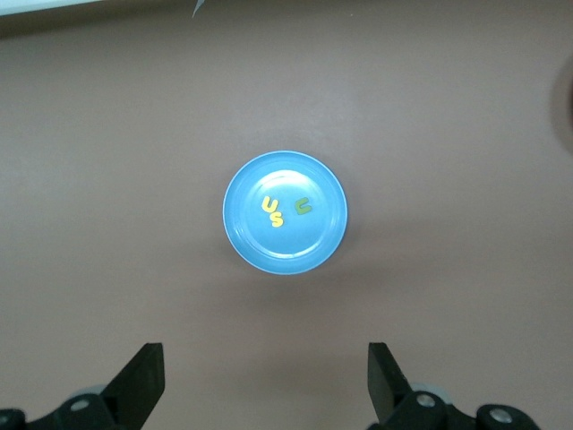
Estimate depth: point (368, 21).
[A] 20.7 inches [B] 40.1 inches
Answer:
A
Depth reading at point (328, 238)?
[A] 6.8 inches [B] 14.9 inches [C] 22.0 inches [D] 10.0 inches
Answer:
C
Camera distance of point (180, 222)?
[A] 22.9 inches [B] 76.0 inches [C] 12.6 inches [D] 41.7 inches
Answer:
A
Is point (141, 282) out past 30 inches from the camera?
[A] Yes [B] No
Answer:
B
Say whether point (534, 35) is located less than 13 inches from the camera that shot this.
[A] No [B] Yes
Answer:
A
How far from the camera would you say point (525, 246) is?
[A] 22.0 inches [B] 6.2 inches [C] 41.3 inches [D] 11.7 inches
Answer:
A
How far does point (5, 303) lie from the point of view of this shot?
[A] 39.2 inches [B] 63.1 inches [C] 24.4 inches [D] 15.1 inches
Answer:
C
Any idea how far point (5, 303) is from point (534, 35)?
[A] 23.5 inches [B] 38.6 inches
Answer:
B
